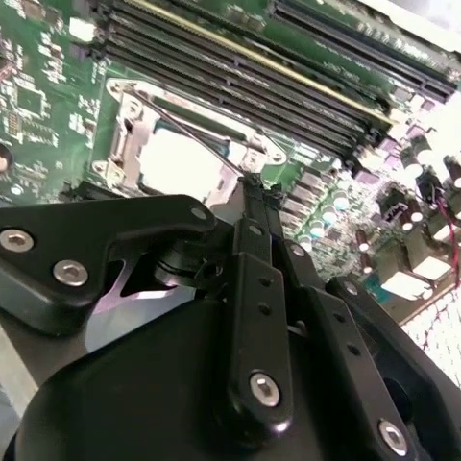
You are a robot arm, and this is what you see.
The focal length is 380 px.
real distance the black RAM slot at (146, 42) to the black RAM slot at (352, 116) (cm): 10.5
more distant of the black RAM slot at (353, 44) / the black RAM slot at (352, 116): black RAM slot at (352, 116)
